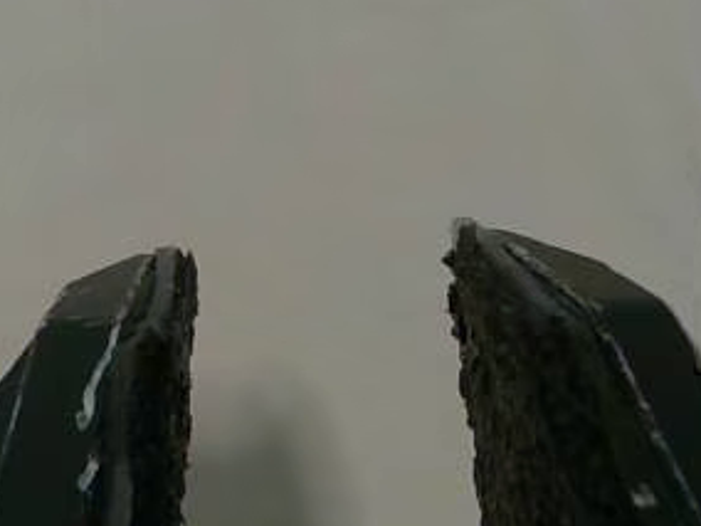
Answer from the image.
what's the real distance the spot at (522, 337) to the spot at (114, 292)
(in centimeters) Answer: My estimate is 3.5 centimeters.
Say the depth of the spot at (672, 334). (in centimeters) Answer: Maybe 7.8 centimeters.
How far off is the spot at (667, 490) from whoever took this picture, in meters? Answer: It's 0.068 meters away.
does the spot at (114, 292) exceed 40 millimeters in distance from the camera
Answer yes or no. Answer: yes
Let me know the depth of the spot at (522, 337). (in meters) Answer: Roughly 0.087 meters.
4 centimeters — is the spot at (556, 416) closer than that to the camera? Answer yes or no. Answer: no
